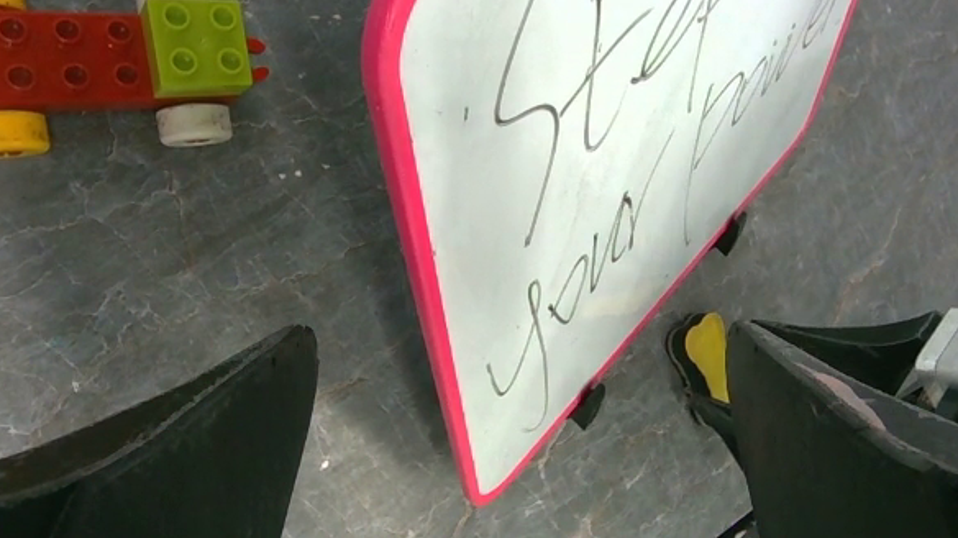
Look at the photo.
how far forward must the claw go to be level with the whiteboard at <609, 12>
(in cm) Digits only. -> 9.4
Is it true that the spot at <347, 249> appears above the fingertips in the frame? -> yes
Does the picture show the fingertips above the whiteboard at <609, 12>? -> no
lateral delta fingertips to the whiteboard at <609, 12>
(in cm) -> right 2.5
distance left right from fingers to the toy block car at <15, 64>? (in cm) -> left 16.9
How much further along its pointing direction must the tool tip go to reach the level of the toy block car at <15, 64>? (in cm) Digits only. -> 11.8
